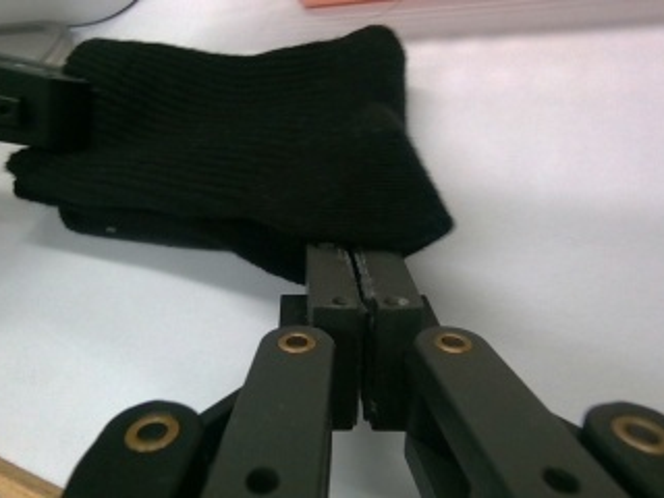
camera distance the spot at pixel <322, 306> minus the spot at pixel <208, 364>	-0.047m.
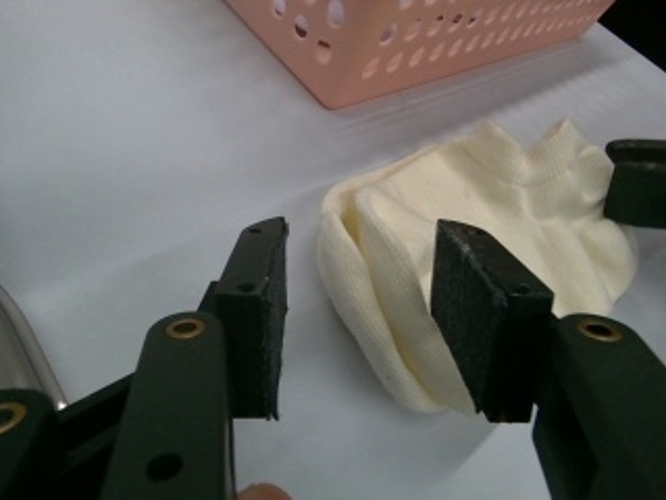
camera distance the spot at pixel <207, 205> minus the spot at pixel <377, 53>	-0.029m.
